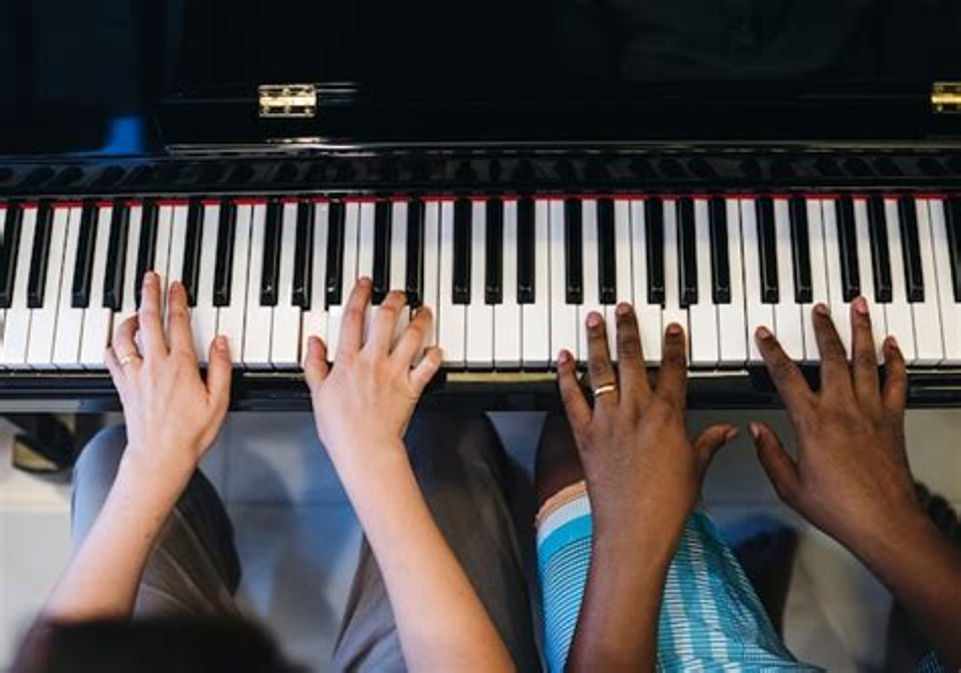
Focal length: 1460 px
Question: Which is physically bigger? the white piano key at (x=507, y=298) or the black piano key at (x=688, y=252)
Answer: The white piano key.

Question: What is the distance between the camera and the white piano key at (x=507, y=298) (m)?
Answer: 1.28 meters.

Question: Estimate the distance from the camera to the black piano key at (x=688, y=252). Use m.
Answer: 1.29 meters.

Question: How far from the black piano key at (x=688, y=252) is the white piano key at (x=507, y=298) (m)?
Answer: 0.16 meters.

